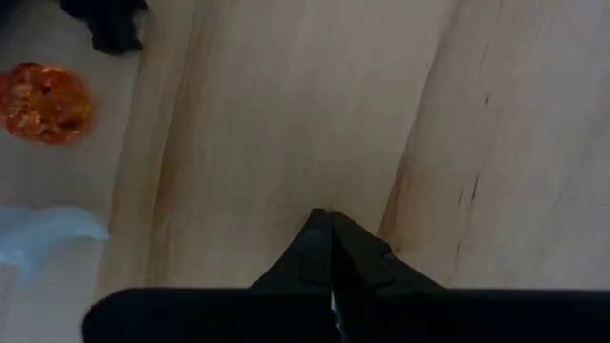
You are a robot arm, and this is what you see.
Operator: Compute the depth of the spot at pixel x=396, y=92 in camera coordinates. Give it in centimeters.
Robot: about 10.6cm
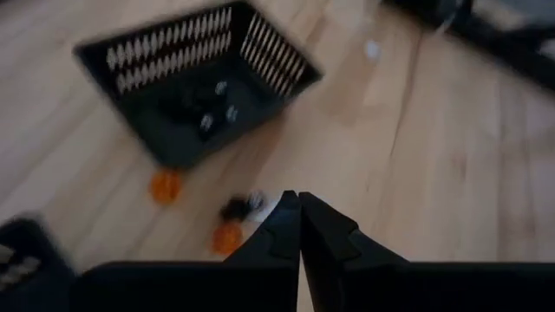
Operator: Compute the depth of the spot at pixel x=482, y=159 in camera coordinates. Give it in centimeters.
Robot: about 33.8cm
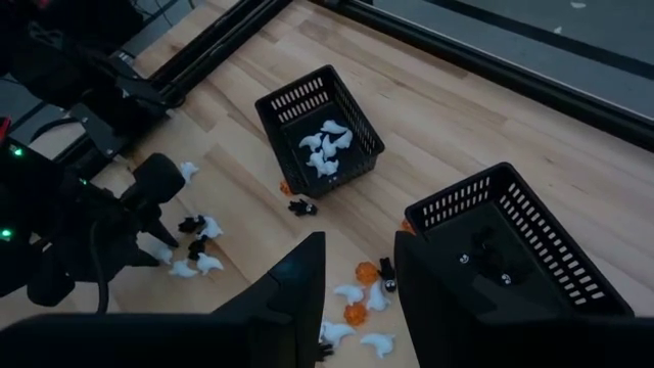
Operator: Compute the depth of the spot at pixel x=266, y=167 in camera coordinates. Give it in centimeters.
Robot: about 45.3cm
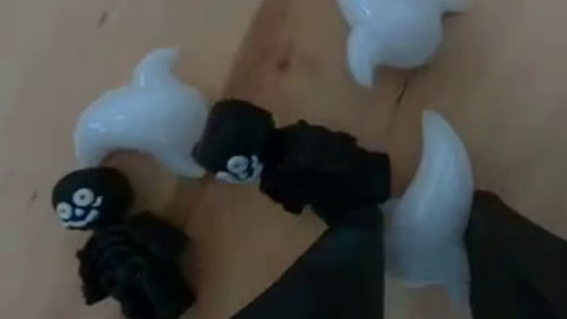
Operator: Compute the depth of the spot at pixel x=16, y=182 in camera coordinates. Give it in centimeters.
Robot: about 12.8cm
